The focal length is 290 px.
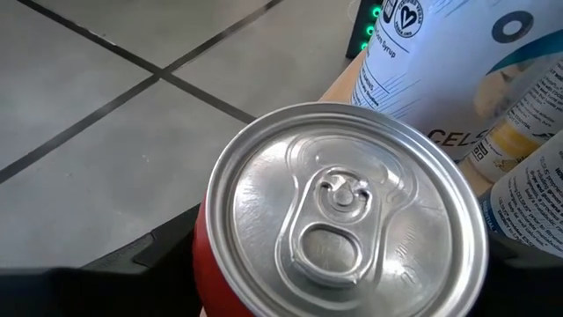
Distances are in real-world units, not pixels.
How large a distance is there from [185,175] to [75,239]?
1.668 ft

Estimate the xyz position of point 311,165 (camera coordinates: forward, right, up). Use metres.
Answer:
(0.068, 0.007, -0.001)

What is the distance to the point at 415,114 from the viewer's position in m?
0.092

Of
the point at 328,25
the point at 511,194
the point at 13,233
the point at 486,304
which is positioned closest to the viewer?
the point at 486,304

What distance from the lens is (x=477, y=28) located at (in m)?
0.070

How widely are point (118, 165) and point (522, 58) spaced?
1596 millimetres

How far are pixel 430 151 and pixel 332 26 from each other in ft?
8.821

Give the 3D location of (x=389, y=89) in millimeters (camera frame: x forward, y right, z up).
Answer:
(94, 35, 24)

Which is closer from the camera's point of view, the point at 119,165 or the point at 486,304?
the point at 486,304

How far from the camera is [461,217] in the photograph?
0.063 meters

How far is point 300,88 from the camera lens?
1.886 meters

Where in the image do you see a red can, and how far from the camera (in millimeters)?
(339,211), 62 millimeters

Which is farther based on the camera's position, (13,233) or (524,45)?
(13,233)

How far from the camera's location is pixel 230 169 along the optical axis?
0.067 metres

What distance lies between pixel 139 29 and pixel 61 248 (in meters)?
1.714

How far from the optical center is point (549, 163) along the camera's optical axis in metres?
0.116

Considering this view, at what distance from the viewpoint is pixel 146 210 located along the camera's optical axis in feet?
4.152

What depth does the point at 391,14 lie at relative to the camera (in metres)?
0.086
